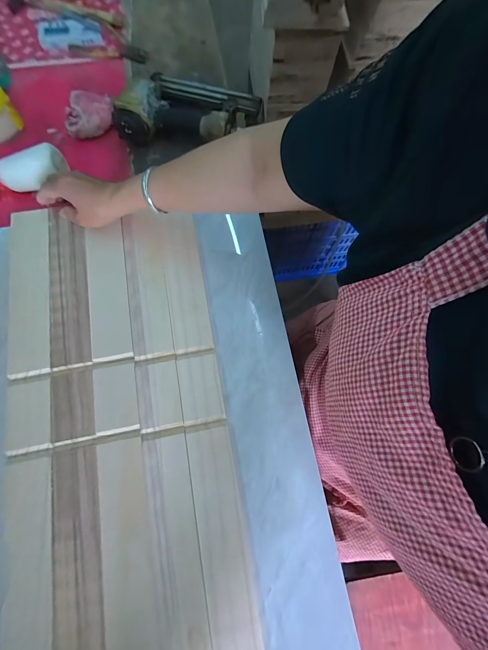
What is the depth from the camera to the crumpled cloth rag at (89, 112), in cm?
53.4
